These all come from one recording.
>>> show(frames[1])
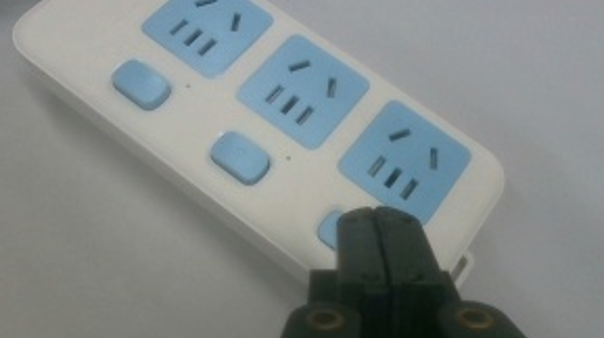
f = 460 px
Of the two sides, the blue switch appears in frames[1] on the left.
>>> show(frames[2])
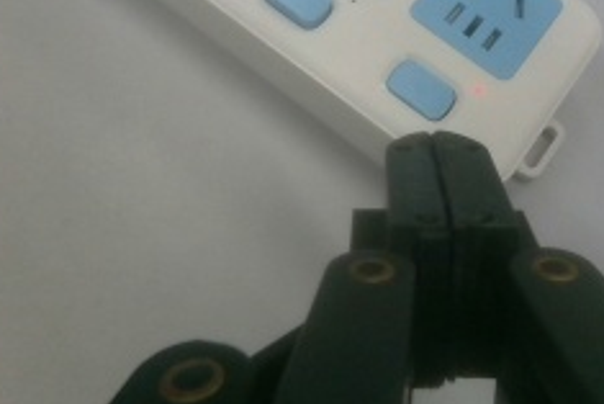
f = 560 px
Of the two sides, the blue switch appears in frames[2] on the right.
